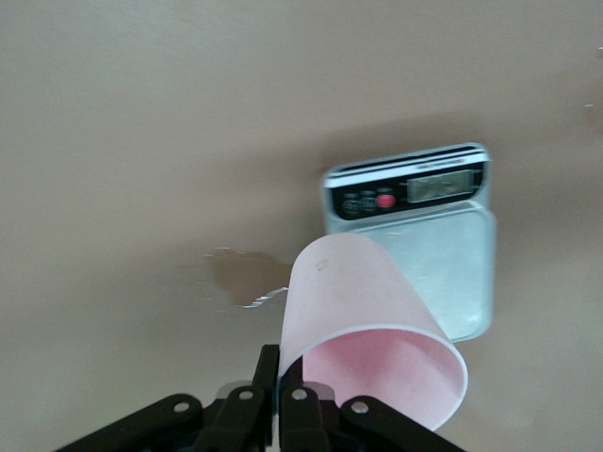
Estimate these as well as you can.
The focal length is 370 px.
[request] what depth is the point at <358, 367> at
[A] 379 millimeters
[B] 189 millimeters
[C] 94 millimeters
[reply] B
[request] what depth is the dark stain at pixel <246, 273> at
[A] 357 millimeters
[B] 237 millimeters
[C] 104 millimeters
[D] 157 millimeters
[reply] A
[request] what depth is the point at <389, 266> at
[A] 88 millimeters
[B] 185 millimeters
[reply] B
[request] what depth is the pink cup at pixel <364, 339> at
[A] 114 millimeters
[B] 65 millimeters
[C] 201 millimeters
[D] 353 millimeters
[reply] C
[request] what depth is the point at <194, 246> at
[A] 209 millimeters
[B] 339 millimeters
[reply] B
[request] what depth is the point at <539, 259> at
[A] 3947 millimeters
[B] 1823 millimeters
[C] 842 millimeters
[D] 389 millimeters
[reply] D
